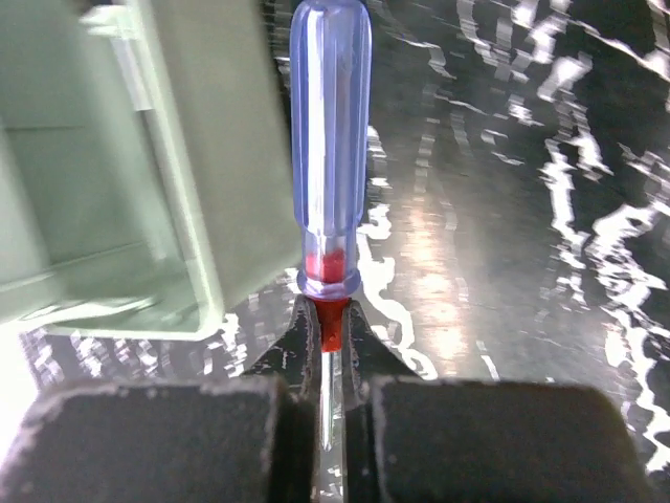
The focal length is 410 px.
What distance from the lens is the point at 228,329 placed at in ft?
1.24

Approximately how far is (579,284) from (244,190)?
189mm

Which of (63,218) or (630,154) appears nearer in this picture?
(630,154)

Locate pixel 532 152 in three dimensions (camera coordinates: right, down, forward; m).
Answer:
(0.099, -0.053, 0.209)

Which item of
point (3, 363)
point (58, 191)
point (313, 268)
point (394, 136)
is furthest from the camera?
point (3, 363)

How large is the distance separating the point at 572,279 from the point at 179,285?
0.881ft

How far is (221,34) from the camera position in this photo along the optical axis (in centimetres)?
22.7

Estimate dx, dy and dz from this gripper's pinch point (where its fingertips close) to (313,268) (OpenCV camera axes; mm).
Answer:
(-6, -15, -21)

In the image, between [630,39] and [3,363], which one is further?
[3,363]

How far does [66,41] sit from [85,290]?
0.22 meters

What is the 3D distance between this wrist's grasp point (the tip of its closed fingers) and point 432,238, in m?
0.12

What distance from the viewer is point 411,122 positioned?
238mm

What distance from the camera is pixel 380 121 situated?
247mm

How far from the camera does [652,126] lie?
18.1 centimetres

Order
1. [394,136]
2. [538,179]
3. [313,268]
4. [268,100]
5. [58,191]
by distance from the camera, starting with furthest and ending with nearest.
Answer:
[58,191]
[268,100]
[394,136]
[538,179]
[313,268]

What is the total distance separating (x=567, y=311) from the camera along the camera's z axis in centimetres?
22.1

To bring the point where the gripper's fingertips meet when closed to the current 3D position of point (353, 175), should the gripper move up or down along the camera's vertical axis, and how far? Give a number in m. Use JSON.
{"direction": "up", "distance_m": 0.041}

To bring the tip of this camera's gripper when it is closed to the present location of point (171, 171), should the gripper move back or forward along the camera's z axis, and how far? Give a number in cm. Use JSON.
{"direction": "forward", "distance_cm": 4.1}

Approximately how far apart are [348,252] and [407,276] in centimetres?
14.8

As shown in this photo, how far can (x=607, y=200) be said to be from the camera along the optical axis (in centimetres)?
19.8

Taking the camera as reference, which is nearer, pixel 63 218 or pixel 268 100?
pixel 268 100

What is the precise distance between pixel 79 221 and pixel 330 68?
1.073 feet

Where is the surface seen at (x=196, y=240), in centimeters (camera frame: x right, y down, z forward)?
(-6.8, -0.7, 19.6)

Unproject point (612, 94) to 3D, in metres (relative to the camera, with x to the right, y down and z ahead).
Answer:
(0.126, -0.074, 0.186)

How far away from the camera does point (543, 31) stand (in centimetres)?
19.3

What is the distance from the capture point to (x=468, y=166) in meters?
0.23

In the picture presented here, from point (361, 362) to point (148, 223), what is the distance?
35.1 centimetres
